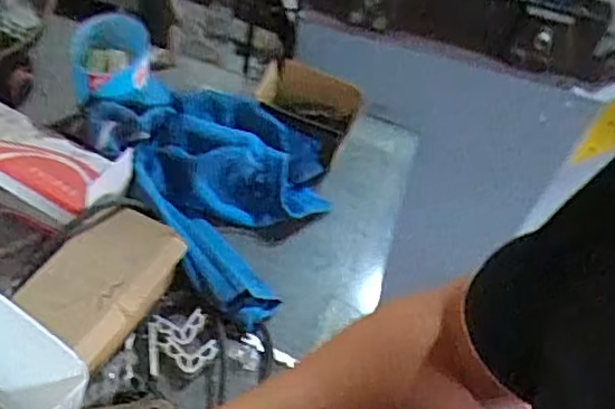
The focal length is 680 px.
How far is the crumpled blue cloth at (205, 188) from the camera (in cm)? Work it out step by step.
Opposite edges: (91, 96), (257, 325)
Actual size ~ 36.3 cm
Size in pixels = sqrt((257 - 91)**2 + (325 - 96)**2) = 283 px
Depth = focal length * actual size / size in pixels = 680 * 36.3 / 283 = 87.2 cm
